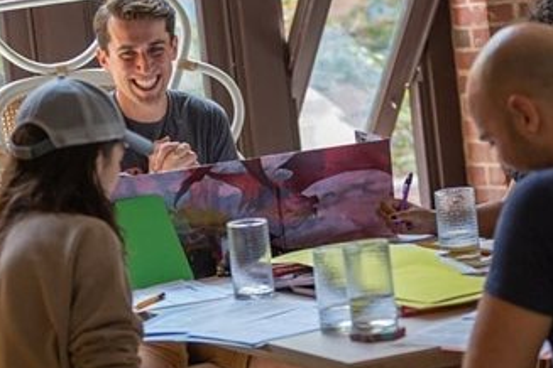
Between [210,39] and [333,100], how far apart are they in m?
0.47

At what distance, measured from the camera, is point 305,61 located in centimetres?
755

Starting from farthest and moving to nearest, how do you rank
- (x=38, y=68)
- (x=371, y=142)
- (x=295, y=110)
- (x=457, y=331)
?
(x=295, y=110)
(x=38, y=68)
(x=371, y=142)
(x=457, y=331)

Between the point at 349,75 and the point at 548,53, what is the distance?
4207 mm

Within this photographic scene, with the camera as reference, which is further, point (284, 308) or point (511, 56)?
point (284, 308)

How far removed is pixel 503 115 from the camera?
357 cm

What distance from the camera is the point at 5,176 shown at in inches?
168

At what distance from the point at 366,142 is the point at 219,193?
0.34m

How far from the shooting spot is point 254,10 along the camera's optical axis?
24.5ft

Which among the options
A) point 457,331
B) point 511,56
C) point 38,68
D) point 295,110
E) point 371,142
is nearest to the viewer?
point 511,56

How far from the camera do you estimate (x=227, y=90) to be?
24.4 ft

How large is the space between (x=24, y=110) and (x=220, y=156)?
2315mm

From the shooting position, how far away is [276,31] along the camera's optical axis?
7.50 metres

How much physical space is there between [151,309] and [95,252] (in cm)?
85

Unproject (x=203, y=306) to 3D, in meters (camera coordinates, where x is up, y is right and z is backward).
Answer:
(-0.22, -0.13, -4.83)

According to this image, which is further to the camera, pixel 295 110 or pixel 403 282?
pixel 295 110

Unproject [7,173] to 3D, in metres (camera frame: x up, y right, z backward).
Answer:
(0.02, -0.42, -4.27)

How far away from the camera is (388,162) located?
5352 millimetres

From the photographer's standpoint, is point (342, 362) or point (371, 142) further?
point (371, 142)

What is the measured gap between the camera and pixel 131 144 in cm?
587

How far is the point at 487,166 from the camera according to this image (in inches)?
302

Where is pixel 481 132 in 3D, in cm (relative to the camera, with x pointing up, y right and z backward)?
(7, 28, -366)

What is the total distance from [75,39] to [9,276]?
326cm
